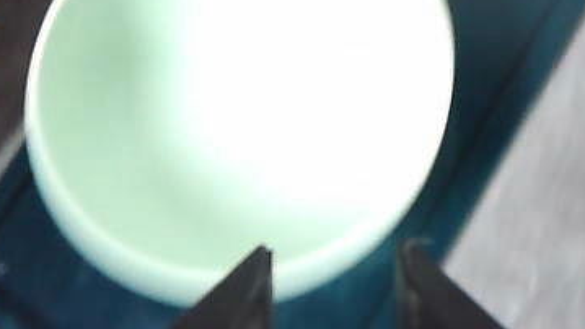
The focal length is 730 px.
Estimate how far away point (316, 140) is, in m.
0.267
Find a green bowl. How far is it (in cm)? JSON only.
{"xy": [243, 61], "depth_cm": 27.4}
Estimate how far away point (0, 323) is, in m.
0.277
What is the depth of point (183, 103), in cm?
27.3
